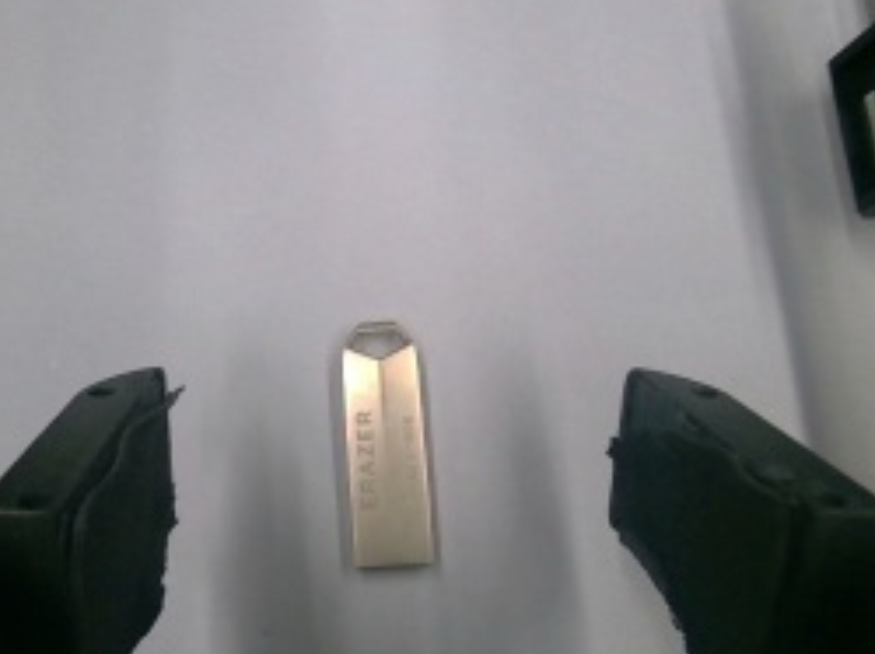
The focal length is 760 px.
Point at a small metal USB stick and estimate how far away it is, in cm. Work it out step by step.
Position in the image: (390, 445)
Edge pixels: (376, 322), (395, 566)
Size in pixels = √((395 - 376)² + (566 - 322)²) = 245 px
True size ≈ 3.8 cm
Depth = focal length × true size / size in pixels = 760 × 3.8 / 245 = 11.8 cm
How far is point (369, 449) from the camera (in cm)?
12.0
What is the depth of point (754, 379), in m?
0.120
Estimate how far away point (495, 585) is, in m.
0.116
